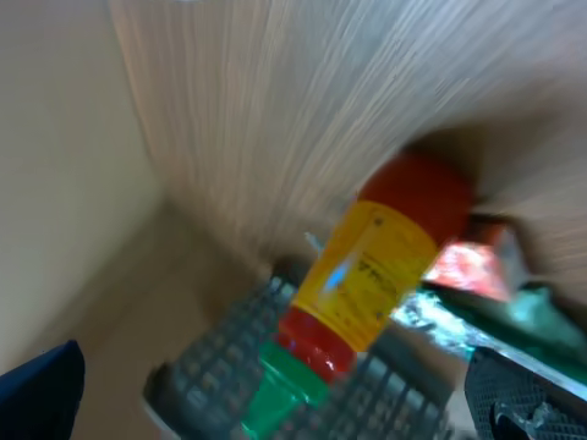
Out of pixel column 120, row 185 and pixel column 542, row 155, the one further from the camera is pixel column 120, row 185.
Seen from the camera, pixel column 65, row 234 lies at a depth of 24.0 in.
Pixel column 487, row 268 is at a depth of 9.6 in.
